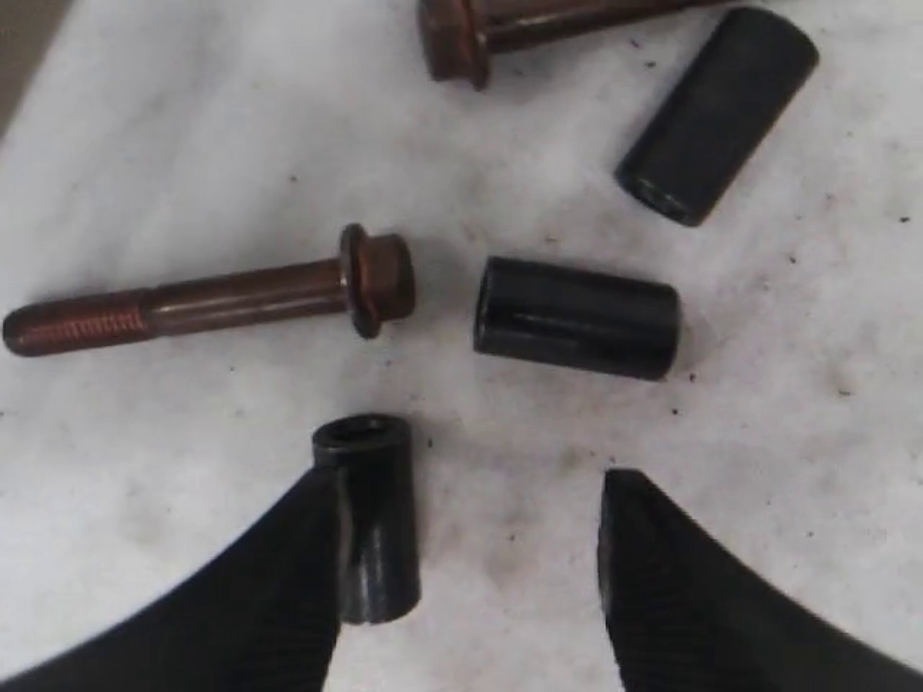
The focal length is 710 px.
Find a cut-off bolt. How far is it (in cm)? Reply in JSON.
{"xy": [548, 22], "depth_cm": 11.9}
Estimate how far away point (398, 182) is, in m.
0.132
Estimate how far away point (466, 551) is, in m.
0.145
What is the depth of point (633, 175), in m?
0.121
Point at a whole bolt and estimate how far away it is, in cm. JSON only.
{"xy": [218, 302], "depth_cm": 12.7}
